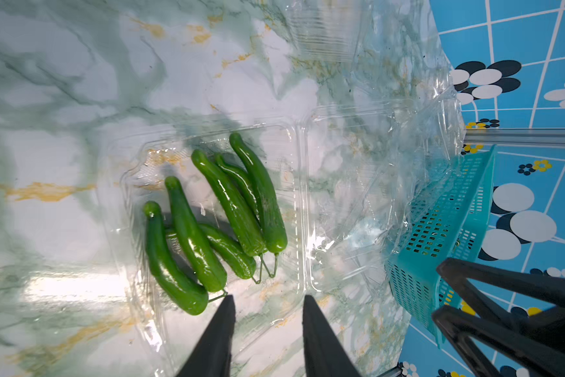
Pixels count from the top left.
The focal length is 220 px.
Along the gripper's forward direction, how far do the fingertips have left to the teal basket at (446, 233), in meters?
0.235 meters.
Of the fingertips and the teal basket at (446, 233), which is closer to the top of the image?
The teal basket at (446, 233).
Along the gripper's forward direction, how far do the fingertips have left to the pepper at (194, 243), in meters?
0.069 meters.
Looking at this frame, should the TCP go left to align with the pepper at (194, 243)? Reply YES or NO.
YES.
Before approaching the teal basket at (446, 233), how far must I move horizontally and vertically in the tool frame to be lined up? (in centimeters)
Right by 31.1 centimeters, down by 15.3 centimeters.
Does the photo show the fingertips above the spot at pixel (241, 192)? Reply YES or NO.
NO.
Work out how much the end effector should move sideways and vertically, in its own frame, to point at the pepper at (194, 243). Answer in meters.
Left by 0.054 meters, down by 0.027 meters.
